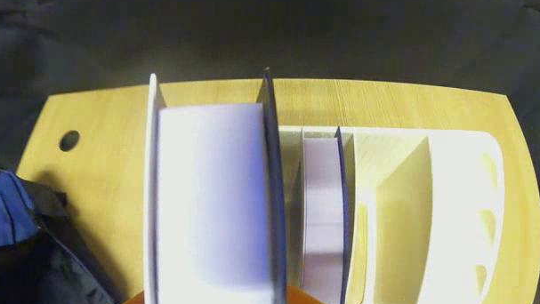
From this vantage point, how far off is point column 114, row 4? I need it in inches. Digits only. 10.0
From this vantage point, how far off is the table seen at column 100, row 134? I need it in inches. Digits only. 19.5
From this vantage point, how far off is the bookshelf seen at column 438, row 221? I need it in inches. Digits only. 9.9
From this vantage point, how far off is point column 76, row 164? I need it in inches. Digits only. 18.5
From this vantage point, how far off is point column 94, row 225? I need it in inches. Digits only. 16.3
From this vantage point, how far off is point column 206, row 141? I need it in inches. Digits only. 3.9
